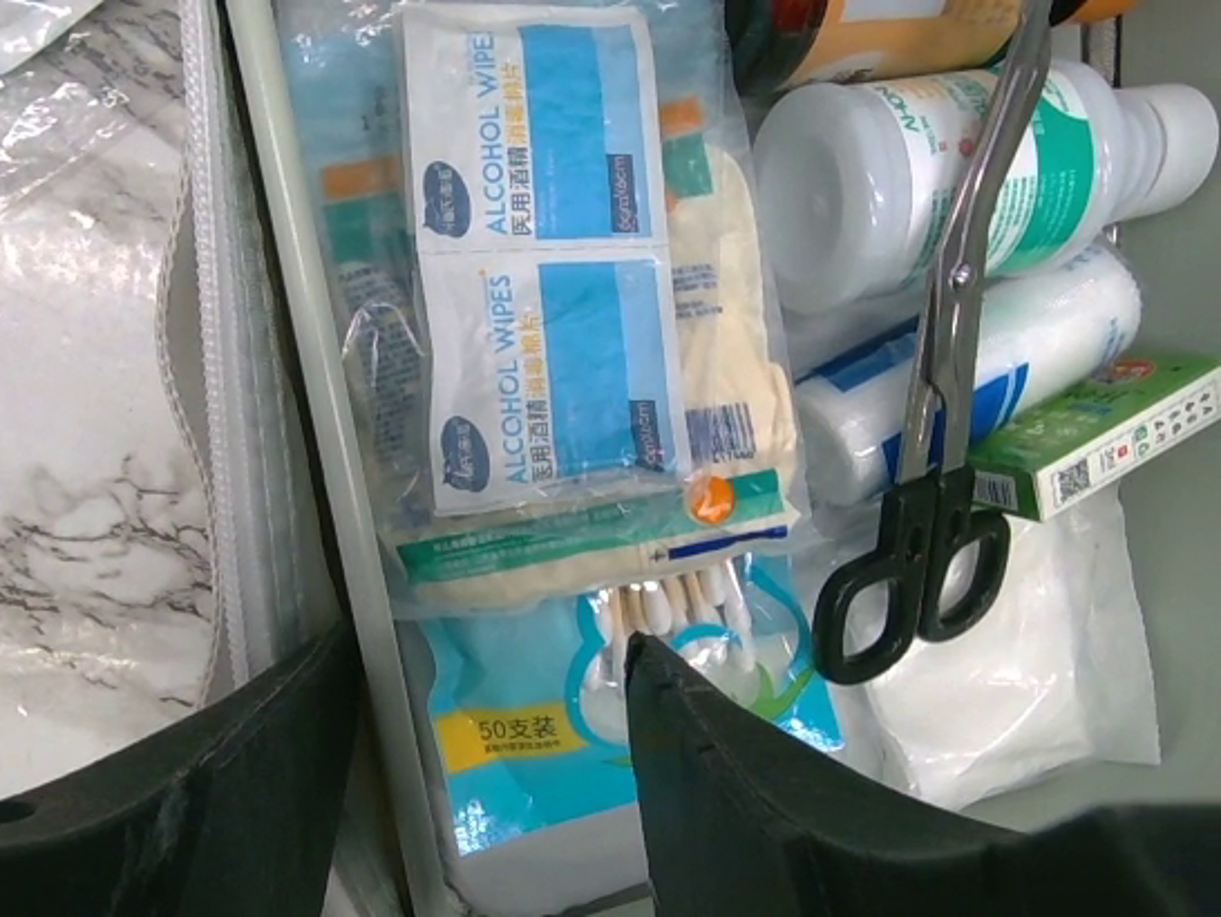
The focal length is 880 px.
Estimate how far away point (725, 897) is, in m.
0.082
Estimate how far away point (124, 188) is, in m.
0.180
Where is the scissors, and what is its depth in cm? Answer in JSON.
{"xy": [931, 524], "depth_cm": 19.3}
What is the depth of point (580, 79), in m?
0.169
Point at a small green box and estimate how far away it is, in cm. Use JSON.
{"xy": [1074, 446], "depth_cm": 19.4}
